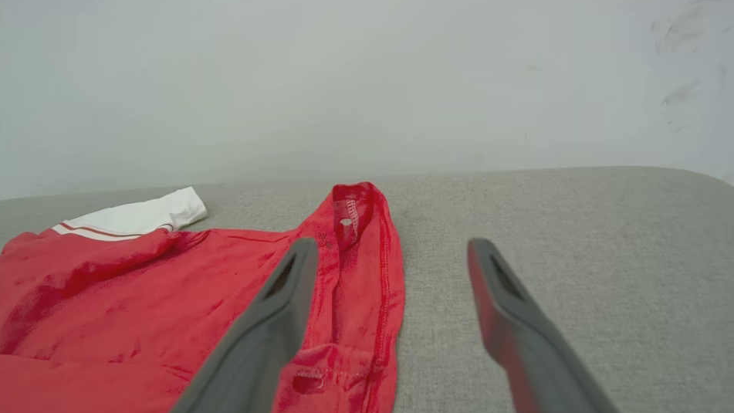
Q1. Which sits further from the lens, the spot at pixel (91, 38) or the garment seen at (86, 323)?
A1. spot at pixel (91, 38)

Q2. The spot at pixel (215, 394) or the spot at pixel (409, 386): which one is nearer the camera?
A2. spot at pixel (215, 394)

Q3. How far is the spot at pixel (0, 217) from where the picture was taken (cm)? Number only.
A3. 49.8

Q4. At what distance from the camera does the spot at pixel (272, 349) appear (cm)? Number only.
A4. 7.6

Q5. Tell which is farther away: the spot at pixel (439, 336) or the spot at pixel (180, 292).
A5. spot at pixel (180, 292)

